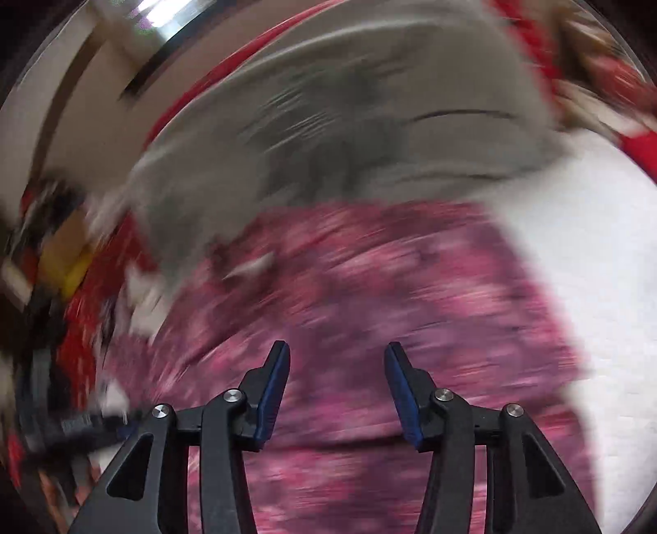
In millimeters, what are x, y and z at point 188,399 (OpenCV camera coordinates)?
(-164, 134, 233)

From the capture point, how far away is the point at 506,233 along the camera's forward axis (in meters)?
0.184

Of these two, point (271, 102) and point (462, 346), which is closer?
point (462, 346)

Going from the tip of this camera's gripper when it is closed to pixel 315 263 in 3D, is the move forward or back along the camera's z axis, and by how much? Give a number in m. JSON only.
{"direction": "forward", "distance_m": 0.110}

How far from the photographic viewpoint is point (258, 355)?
226 millimetres

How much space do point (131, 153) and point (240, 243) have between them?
0.648m

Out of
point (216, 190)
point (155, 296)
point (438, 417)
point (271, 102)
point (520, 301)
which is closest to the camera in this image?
point (438, 417)

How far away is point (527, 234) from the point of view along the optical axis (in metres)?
0.178

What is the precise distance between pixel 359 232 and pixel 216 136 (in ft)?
0.649

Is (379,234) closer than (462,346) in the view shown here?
No

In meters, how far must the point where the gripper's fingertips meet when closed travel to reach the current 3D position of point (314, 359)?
0.079

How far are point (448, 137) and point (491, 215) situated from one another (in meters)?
0.086

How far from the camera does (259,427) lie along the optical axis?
0.066 metres

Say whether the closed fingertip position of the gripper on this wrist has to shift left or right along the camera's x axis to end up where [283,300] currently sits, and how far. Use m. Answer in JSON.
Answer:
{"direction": "left", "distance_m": 0.048}

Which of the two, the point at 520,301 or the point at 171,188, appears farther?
the point at 171,188

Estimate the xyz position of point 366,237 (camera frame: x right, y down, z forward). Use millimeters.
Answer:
(31, -40, 231)

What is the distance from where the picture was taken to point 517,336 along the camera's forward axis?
137 mm

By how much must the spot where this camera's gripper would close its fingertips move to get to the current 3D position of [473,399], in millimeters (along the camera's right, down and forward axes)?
(87, 38, 0)

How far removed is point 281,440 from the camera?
0.554ft

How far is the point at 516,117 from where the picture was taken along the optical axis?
17.1cm

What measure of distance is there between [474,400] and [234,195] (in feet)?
0.964

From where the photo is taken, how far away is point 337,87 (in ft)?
0.636

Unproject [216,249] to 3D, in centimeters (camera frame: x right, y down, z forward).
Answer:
(-13.4, -3.6, 27.0)

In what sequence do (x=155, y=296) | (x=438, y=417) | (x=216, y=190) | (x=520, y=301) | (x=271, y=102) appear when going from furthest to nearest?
(x=155, y=296) → (x=216, y=190) → (x=271, y=102) → (x=520, y=301) → (x=438, y=417)

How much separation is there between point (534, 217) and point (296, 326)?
0.253m

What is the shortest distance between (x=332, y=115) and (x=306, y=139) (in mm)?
36

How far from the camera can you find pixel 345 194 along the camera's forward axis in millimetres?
242
